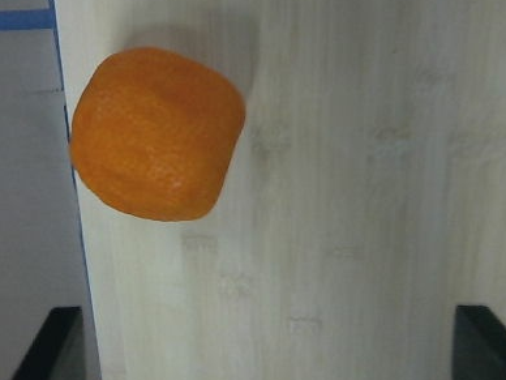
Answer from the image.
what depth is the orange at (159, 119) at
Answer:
Roughly 231 mm from the viewpoint.
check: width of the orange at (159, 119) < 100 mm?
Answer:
Yes.
